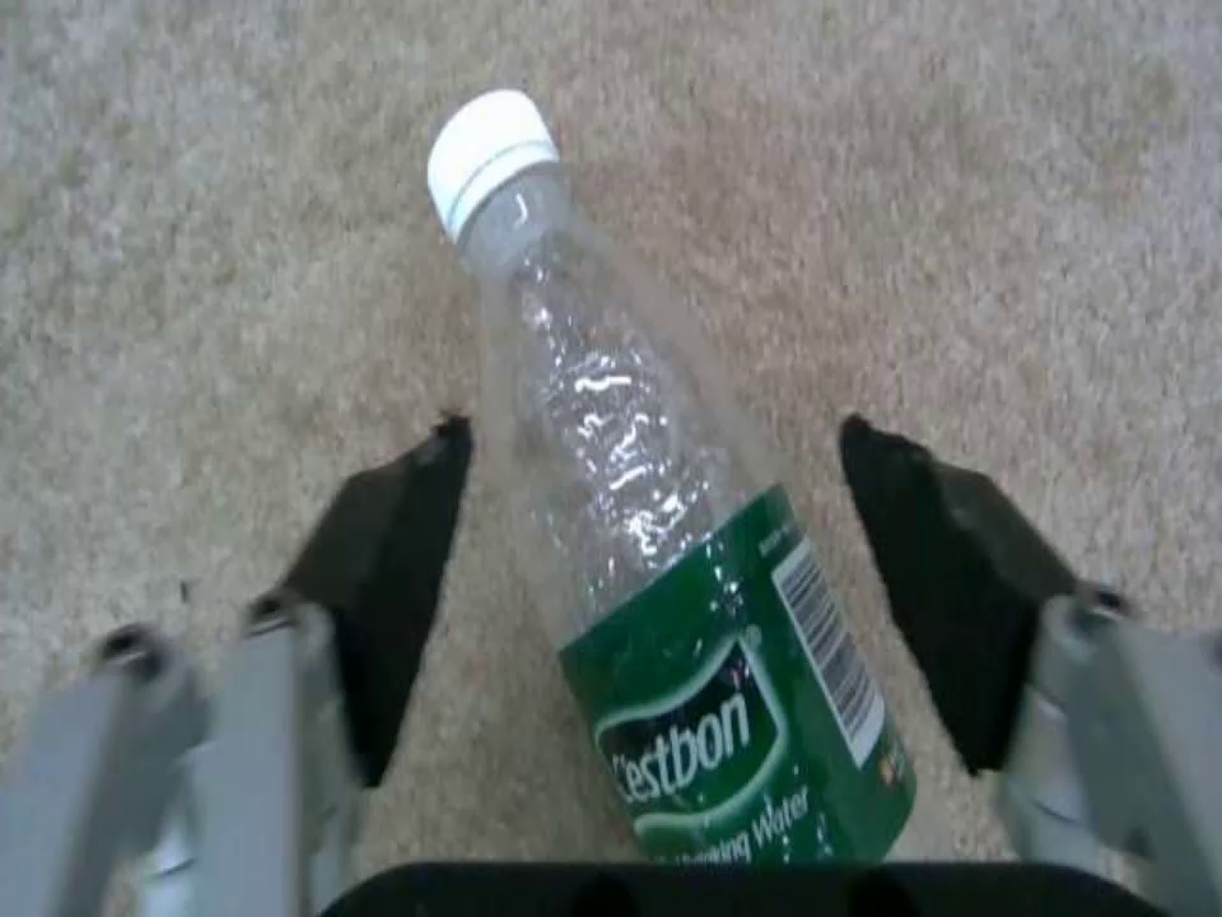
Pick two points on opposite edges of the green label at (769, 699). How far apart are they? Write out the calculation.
True size ≈ 5.2 cm
Edges: (612, 776), (859, 657)
Size in pixels = √((859 − 612)² + (776 − 657)²) = 274 px
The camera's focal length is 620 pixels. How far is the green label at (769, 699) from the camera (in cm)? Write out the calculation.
Distance = focal length × true size ÷ size in pixels = 620 × 5.2 ÷ 274 = 11.8 cm
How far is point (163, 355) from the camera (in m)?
0.177
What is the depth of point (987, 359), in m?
0.183
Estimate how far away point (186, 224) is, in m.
0.180
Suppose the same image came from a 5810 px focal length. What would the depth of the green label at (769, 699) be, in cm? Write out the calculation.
Distance = focal length × true size ÷ size in pixels = 5810 × 5.2 ÷ 274 = 110.3 cm
